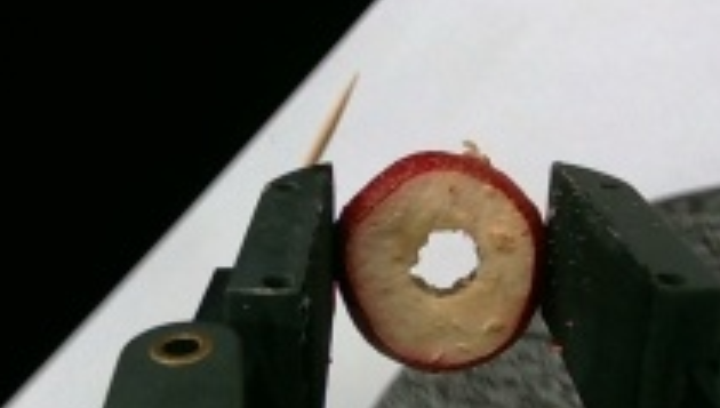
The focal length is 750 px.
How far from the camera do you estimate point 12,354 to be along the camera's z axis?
120.7cm

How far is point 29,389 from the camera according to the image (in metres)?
0.479

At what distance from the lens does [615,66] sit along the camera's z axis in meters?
0.328

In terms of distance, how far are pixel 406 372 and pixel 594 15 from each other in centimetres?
22.4

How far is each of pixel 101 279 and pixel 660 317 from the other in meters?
1.298

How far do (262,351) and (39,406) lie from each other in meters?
0.435

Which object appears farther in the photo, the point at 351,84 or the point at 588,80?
the point at 351,84

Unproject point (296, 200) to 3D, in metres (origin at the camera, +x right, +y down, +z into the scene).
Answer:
(-0.008, -0.001, 0.095)

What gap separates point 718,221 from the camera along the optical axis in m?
0.208

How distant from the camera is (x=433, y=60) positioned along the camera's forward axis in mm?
454

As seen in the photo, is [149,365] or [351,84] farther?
[351,84]

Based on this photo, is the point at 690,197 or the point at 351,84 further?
the point at 351,84

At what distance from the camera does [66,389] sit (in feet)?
1.464

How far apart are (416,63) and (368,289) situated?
39.0 cm

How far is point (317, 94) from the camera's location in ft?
1.756

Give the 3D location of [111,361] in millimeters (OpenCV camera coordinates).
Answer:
(-142, 90, 434)

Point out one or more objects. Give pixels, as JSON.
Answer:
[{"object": "red-skinned ring slice", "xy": [409, 286]}]

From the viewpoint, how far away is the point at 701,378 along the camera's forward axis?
6.9 centimetres
